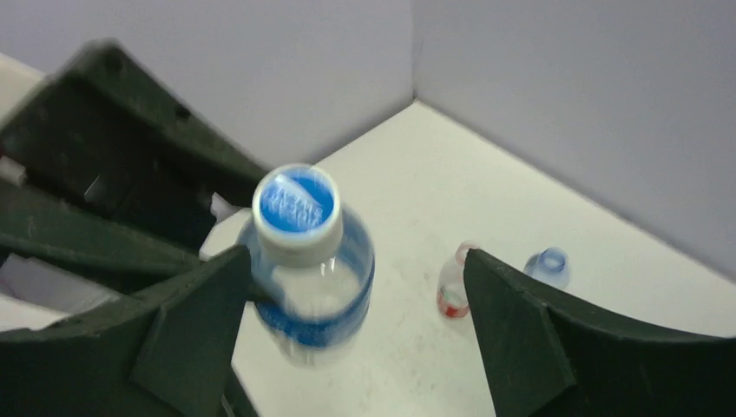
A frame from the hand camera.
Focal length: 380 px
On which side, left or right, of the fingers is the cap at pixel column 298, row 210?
left
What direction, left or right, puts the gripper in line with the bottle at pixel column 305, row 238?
left
